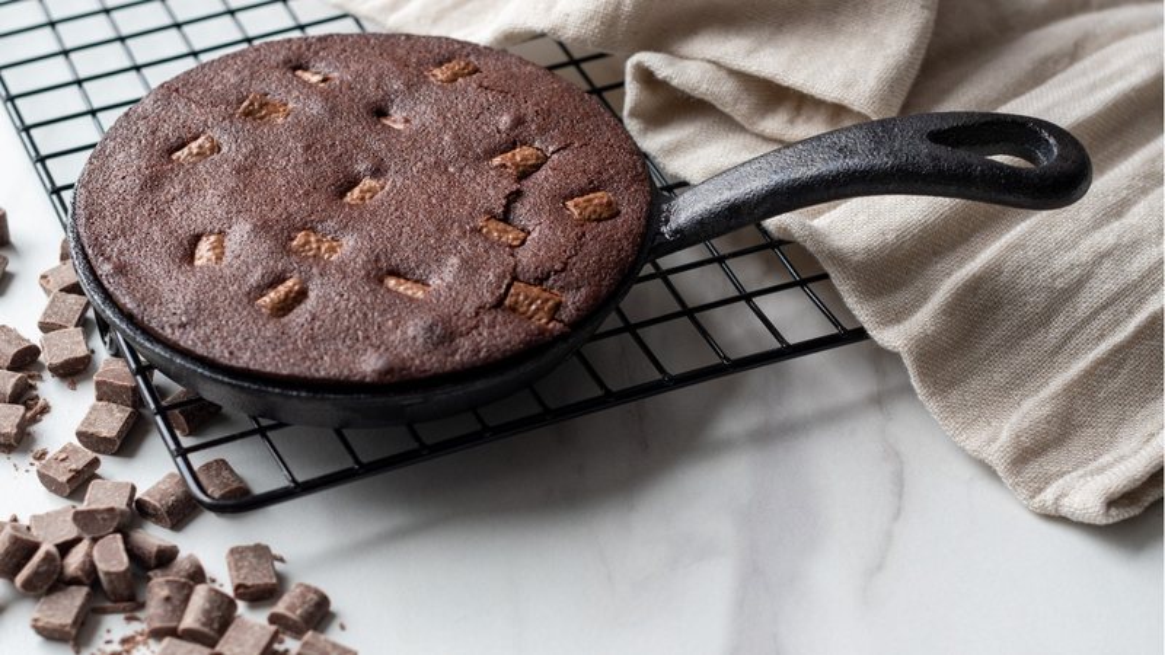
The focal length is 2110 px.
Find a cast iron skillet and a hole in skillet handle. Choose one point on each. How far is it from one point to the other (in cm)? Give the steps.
Cast iron skillet: pixel (673, 229), depth ≈ 59.2 cm
Hole in skillet handle: pixel (999, 143), depth ≈ 59.3 cm
Offset across the image ≈ 9.5 cm
Depth offset = 59.3 - 59.2 = 0.1 cm
Straight-line distance = √(offset across the image² + depth offset²) = √(9.5² + 0.1²) = 9.5 cm
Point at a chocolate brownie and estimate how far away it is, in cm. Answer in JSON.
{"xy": [363, 210], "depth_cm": 58.8}
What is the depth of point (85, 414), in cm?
59.2
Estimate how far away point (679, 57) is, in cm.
67.7
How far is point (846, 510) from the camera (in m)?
0.58
